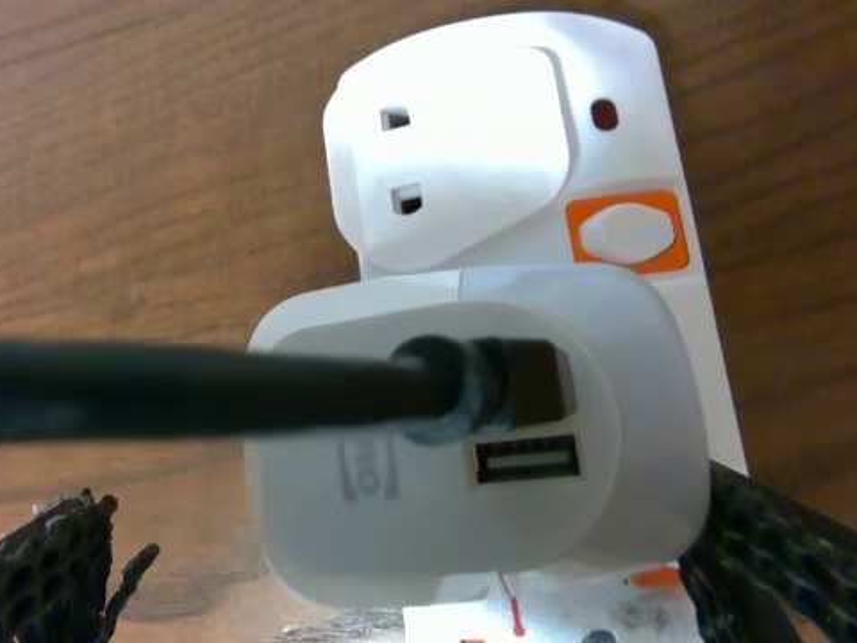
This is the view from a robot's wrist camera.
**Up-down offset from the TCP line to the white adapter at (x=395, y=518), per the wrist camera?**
14 millimetres up

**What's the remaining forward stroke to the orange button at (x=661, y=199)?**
36 millimetres

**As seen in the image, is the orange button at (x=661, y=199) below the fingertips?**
no

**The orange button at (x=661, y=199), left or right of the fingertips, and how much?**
55 millimetres to the right

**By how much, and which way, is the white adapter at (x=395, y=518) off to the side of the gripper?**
4 millimetres to the right

